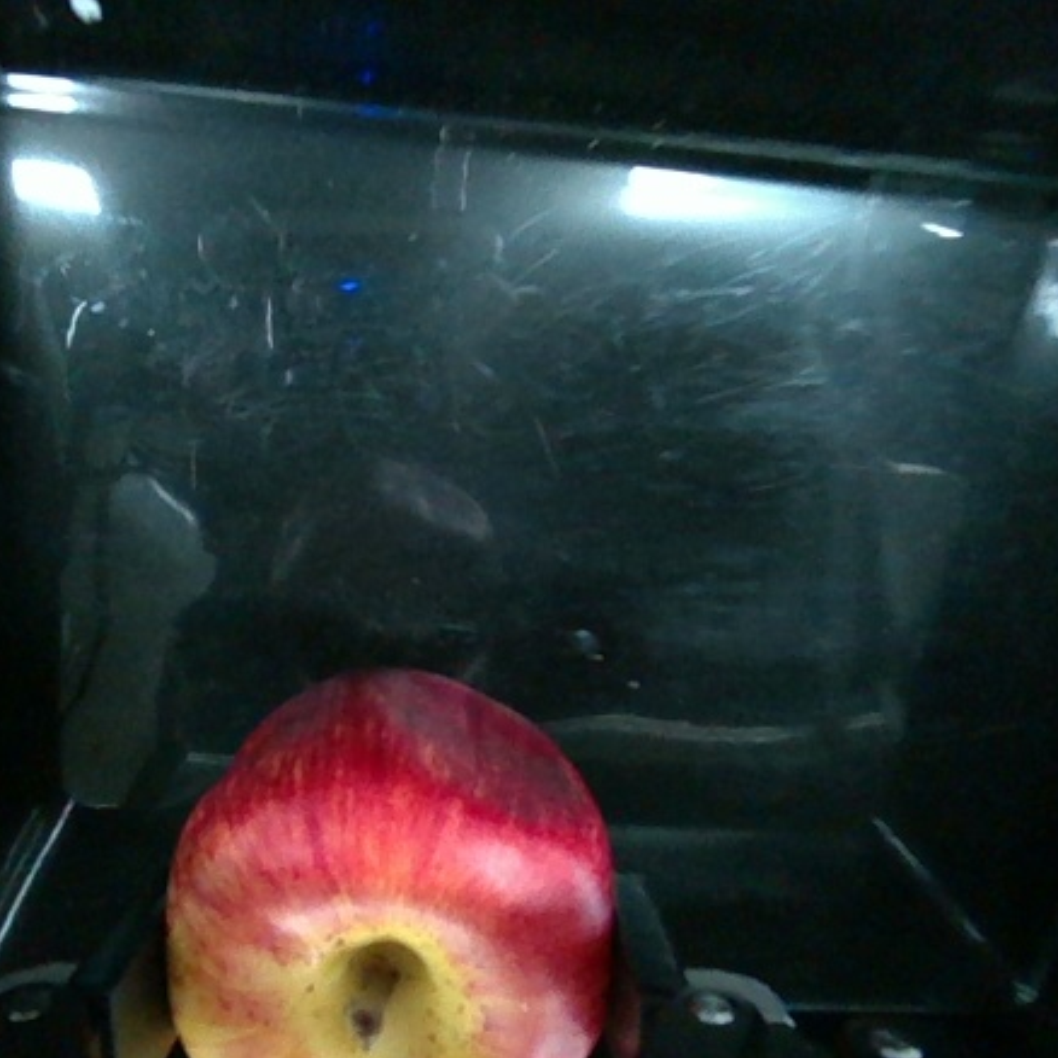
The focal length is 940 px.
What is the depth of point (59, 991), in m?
0.116
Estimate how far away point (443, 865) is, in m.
0.125
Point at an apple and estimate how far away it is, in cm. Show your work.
Position in the image: (392, 943)
Opposite edges: (167, 914), (612, 914)
Apparent size = 612 - 167 = 445 px
Real size ~ 6.4 cm
Depth = focal length * real size / apparent size = 940 * 6.4 / 445 = 13.5 cm
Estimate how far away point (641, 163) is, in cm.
18.3
